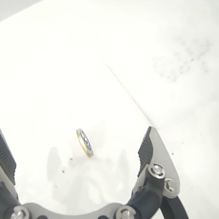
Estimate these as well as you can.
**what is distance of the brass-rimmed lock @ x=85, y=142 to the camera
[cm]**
19.0

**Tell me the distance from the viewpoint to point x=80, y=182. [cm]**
22.3

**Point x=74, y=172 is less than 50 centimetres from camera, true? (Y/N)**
Y

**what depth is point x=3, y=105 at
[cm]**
23.9

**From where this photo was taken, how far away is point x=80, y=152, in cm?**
23.8

